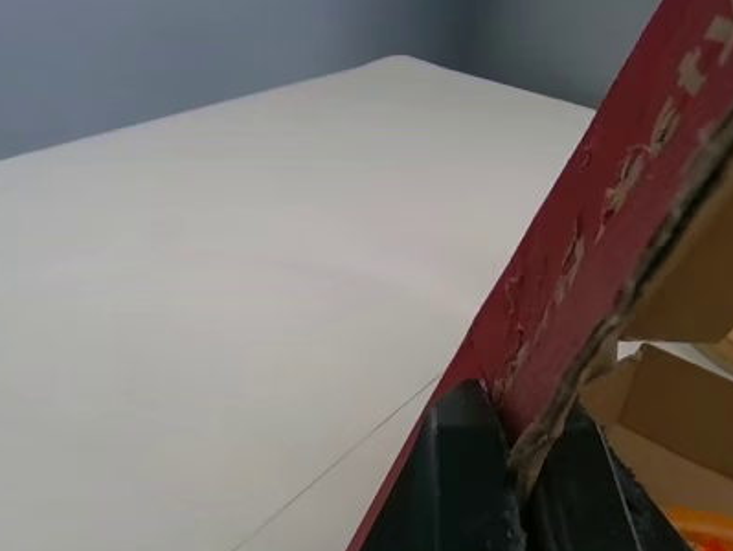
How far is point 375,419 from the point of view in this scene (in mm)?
344

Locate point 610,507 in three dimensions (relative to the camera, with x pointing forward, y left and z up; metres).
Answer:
(0.063, -0.022, -0.021)

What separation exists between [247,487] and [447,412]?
0.815 ft

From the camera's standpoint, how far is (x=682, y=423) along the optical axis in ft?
1.031

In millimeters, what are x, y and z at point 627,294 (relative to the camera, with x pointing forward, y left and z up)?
(62, -23, -2)

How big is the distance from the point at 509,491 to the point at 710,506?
277 mm

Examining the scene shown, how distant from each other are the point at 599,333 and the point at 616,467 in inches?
0.55

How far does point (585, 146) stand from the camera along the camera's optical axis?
90 millimetres

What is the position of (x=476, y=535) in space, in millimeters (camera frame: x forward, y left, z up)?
(60, -9, -22)

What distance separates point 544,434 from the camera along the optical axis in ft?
0.223

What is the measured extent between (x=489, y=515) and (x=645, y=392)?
0.289 meters

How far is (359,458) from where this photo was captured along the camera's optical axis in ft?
1.051

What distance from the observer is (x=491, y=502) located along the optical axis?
63 mm

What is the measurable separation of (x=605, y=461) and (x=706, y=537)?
0.234 meters

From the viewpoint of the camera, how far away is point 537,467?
0.223 feet

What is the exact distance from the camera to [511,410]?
0.245ft

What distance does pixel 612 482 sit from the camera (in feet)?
0.215

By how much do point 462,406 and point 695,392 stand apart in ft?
0.893
